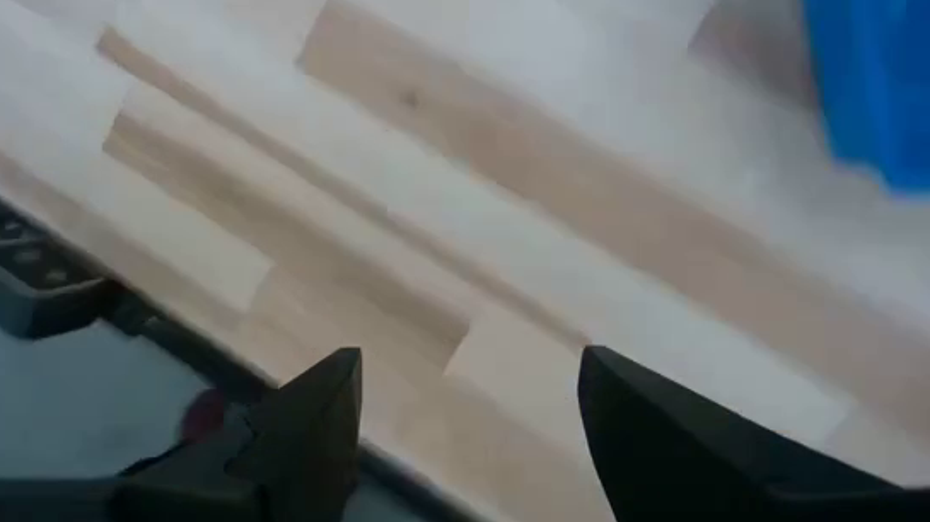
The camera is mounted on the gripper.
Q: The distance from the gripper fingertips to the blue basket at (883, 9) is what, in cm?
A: 24.1 cm
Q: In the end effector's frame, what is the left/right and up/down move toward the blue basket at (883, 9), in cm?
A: right: 17.4 cm, up: 7.8 cm
